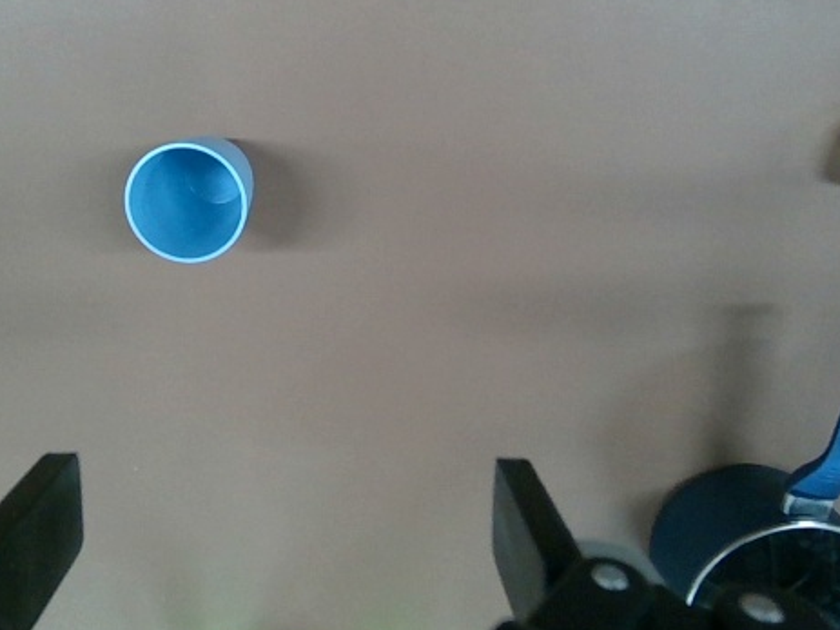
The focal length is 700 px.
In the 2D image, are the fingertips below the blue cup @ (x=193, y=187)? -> yes
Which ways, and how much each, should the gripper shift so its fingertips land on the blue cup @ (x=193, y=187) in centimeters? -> left by 10.0; up by 3.9; forward by 39.1
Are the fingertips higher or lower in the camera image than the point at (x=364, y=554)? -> higher
